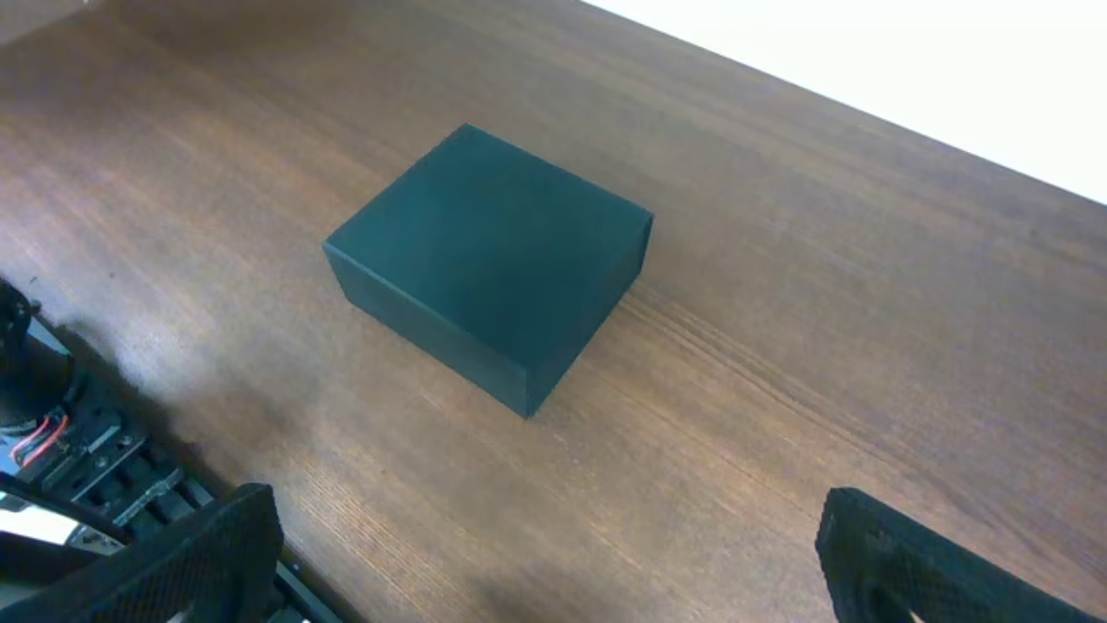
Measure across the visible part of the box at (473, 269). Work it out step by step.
Physical size ≈ 19.5 cm
Edges: (422, 347), (546, 161)
Apparent size = √((546 − 422)² + (347 − 161)²) = 224 px
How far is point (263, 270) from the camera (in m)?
0.538
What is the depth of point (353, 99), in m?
0.683
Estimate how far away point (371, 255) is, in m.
0.442
